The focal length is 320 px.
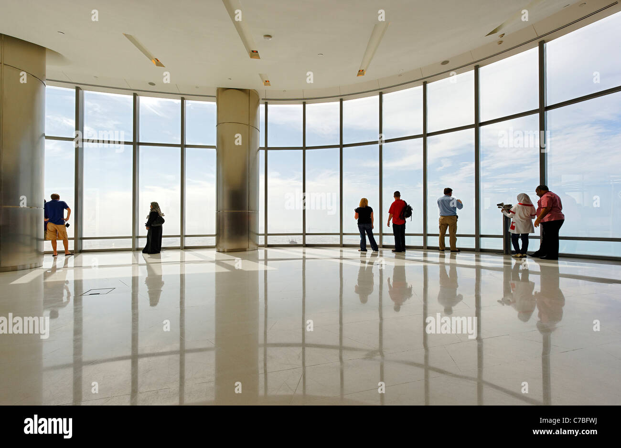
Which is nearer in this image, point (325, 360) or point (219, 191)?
point (325, 360)

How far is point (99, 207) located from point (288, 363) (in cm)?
1118

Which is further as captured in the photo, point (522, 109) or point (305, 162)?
point (305, 162)

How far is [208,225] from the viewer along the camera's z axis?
39.1 feet

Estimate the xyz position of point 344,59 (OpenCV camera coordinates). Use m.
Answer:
(0.89, -4.29, 8.34)

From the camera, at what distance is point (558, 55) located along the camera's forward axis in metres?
8.16

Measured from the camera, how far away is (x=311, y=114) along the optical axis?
12.4m

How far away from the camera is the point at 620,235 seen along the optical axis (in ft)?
23.4

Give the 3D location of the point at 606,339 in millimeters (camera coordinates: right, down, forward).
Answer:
(2206, 861, 2381)

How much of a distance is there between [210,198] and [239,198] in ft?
7.41

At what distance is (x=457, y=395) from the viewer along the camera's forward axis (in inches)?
63.2

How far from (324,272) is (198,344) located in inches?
144

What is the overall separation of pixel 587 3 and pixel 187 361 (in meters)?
9.87

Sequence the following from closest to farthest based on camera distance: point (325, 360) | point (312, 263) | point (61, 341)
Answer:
point (325, 360), point (61, 341), point (312, 263)

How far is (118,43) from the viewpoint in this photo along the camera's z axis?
732 cm

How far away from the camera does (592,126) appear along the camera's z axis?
7.55 metres

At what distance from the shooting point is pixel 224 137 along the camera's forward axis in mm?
10234

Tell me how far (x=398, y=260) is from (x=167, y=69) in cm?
804

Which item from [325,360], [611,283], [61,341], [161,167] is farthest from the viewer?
[161,167]

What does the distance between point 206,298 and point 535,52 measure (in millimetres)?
10299

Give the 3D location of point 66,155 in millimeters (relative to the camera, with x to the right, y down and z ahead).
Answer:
(-7875, -2206, 10328)

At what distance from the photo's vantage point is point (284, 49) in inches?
306
